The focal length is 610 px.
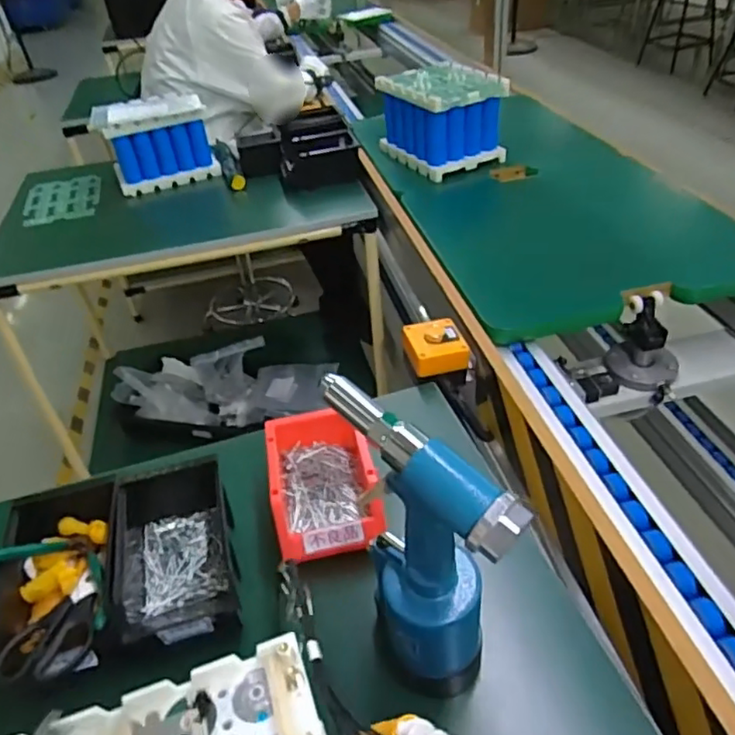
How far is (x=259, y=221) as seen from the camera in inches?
62.10

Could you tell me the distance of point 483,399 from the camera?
0.90 metres

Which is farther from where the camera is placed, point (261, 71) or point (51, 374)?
point (51, 374)

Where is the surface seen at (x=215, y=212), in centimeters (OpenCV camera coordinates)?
(-38.2, -39.2, 154.2)

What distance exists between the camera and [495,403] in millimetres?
853

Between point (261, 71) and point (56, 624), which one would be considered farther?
point (261, 71)

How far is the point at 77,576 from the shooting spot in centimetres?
61.8

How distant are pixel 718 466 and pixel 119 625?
1.15m

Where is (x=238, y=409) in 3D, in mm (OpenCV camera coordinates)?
(-386, 126, 1828)

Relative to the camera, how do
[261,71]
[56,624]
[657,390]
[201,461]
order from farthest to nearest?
[261,71] → [657,390] → [201,461] → [56,624]

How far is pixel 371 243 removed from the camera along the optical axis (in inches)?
57.47

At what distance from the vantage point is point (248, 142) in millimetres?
1628

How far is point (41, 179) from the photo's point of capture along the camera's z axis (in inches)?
64.81

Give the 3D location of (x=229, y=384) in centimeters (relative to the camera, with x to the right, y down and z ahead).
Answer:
(-41.2, 5.0, 182.1)

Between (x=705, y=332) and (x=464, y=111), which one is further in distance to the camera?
(x=464, y=111)

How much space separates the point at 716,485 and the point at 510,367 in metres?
0.67

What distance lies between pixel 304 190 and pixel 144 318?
1.49m

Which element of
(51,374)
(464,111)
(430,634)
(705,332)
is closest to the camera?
(430,634)

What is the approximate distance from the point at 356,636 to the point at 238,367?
1.30 meters

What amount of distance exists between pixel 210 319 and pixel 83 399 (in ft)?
1.87

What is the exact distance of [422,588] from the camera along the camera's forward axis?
0.47 meters

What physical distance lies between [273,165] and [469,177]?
20.72 inches

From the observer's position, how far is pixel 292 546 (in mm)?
609
